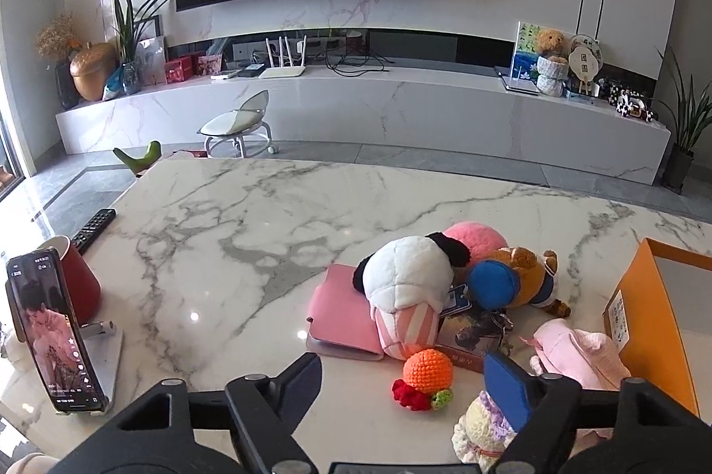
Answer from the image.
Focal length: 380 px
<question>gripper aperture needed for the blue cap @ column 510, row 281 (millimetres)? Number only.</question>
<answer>45</answer>
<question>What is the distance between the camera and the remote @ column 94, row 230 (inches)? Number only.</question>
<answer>17.6</answer>
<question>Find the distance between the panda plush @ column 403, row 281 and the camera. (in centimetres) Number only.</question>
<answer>31.6</answer>
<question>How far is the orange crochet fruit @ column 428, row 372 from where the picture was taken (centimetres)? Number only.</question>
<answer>28.8</answer>
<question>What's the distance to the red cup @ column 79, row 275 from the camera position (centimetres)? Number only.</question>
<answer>31.6</answer>
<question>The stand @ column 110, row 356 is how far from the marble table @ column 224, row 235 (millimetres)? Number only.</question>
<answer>224</answer>
